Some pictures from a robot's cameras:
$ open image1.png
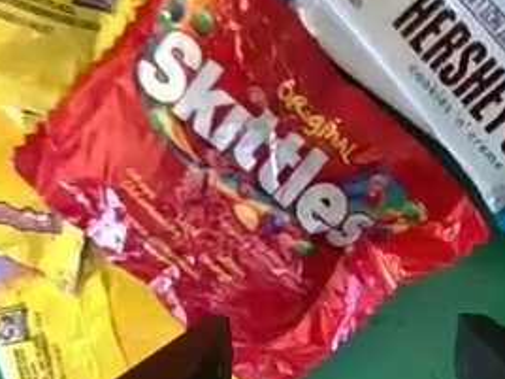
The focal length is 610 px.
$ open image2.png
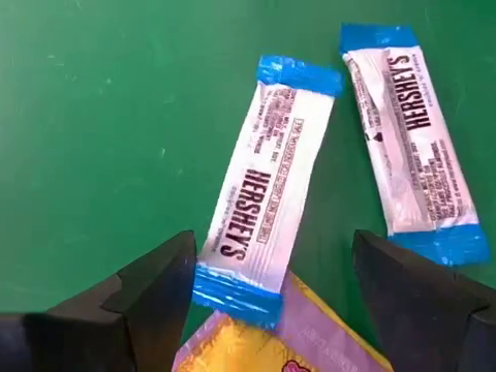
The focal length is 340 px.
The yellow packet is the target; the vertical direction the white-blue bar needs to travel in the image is down.
